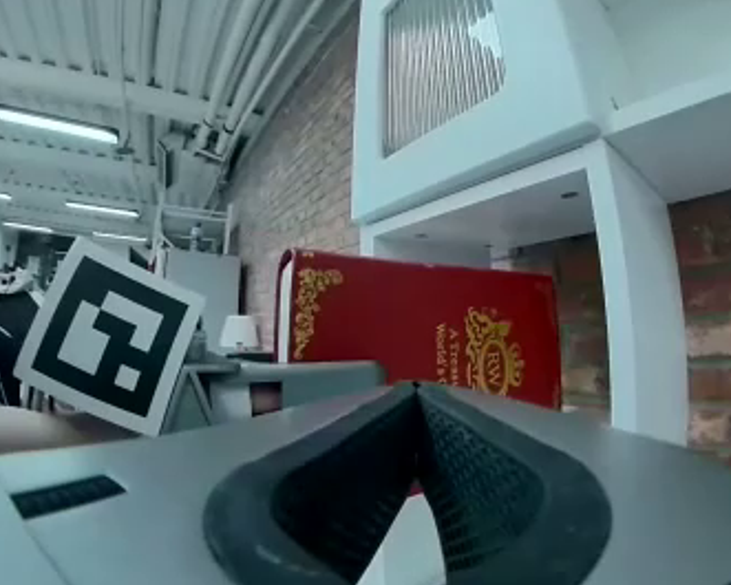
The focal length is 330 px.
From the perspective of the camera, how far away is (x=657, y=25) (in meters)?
0.24

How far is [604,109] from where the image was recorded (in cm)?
16.2

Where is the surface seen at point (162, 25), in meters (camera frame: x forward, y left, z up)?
(1.681, 1.482, 1.715)

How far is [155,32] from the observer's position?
1.77m

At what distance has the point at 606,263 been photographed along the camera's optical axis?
0.17m

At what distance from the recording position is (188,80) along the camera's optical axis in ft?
7.53

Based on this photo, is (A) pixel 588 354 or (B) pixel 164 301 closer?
(B) pixel 164 301

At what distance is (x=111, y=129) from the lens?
2394 millimetres

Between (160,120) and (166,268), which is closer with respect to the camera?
(166,268)

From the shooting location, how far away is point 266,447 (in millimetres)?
79

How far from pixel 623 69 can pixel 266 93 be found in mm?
2368

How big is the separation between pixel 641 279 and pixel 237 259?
7.891 ft

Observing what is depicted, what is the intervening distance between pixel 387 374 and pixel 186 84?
317.9cm

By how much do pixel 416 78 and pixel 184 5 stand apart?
231.2cm

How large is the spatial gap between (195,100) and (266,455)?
3332 mm

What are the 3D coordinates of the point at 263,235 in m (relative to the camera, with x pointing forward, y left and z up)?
(2.047, 0.638, 0.342)

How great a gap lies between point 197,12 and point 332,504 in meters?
2.59

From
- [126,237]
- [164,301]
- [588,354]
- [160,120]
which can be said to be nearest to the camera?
[164,301]

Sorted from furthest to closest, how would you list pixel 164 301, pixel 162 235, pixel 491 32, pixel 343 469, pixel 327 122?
1. pixel 162 235
2. pixel 327 122
3. pixel 491 32
4. pixel 164 301
5. pixel 343 469

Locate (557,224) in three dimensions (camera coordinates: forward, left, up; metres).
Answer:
(0.322, -0.210, 0.069)

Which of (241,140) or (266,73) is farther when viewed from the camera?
(241,140)

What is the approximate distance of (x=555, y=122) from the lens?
0.17 meters

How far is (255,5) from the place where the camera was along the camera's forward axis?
1200 mm
